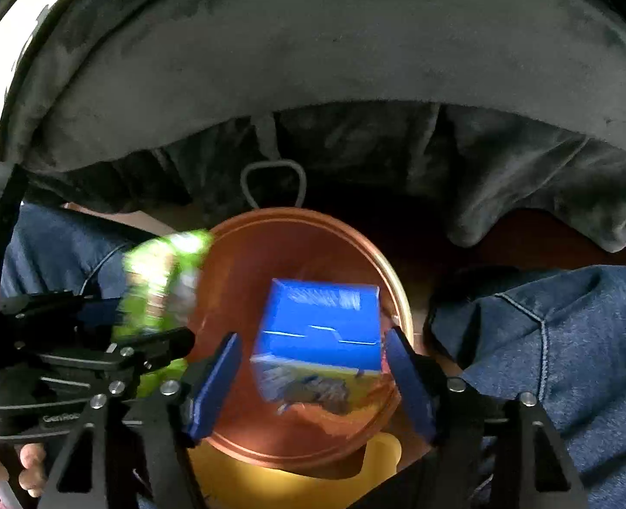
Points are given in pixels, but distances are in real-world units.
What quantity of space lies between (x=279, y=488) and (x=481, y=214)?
325 mm

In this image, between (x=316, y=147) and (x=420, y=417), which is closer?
(x=420, y=417)

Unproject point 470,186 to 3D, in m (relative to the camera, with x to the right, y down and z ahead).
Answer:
(0.108, -0.049, 0.157)

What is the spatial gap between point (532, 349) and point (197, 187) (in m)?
0.277

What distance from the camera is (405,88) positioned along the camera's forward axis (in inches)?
4.54

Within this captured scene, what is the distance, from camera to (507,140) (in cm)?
11.5

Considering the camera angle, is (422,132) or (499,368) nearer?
(499,368)

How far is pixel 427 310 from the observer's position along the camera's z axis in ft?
1.345

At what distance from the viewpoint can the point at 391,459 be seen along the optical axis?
304 mm

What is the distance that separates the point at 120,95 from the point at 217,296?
237 mm

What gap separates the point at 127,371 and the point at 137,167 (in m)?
0.229

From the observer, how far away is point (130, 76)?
0.108 metres

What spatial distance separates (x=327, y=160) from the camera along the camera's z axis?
21.0 centimetres

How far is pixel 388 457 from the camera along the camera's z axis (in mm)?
306

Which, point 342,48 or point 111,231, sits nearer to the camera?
point 342,48

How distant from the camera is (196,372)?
0.273ft

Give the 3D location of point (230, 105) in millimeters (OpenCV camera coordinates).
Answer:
(-54, -98, 149)
